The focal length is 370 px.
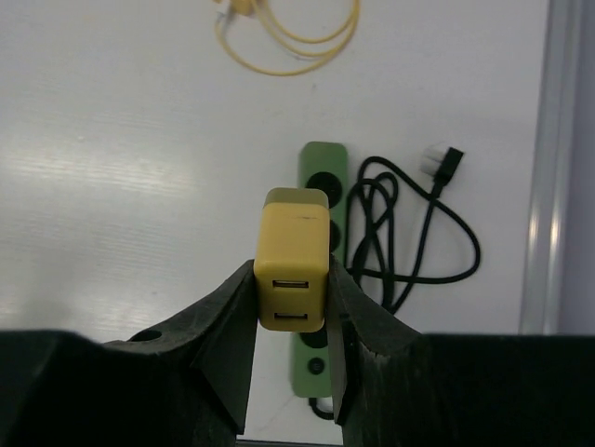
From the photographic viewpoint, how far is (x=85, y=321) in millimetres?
352

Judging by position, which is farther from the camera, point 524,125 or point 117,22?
point 524,125

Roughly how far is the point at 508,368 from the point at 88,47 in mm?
442

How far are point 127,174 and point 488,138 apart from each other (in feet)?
1.289

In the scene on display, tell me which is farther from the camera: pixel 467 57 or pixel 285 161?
pixel 467 57

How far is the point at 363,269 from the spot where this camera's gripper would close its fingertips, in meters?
0.225

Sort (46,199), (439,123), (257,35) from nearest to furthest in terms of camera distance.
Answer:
(46,199), (257,35), (439,123)

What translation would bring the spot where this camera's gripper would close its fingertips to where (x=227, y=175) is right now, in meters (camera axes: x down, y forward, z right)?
(-0.065, 0.225, -0.074)

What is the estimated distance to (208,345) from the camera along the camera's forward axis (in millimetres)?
70

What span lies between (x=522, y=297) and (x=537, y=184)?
0.441 ft

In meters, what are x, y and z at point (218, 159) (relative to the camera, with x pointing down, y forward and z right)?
(-0.063, 0.373, -0.088)

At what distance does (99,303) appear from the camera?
1.161 ft

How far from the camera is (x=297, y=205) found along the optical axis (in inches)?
5.65

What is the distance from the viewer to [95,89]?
358mm

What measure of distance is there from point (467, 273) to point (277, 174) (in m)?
0.232

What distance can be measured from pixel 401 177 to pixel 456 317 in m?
0.167

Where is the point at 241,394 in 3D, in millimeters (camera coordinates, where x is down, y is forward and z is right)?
(45, 95, -17)

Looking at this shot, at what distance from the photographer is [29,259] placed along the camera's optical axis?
34.6cm

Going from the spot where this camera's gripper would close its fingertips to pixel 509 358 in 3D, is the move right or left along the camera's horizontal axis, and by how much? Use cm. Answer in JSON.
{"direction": "right", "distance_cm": 2.4}

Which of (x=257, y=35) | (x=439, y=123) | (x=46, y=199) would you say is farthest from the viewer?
(x=439, y=123)

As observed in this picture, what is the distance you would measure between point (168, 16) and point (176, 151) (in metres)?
0.139

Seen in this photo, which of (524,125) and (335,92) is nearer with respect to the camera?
(335,92)

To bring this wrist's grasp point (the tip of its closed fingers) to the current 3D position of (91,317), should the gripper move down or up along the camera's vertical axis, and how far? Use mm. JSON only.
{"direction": "down", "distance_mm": 75}

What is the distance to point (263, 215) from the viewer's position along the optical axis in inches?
5.51

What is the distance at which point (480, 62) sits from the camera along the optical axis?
41.6cm

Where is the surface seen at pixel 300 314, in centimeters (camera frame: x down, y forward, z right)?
(3.4, 13.3, -0.1)

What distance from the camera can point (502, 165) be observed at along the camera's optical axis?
41.6 centimetres
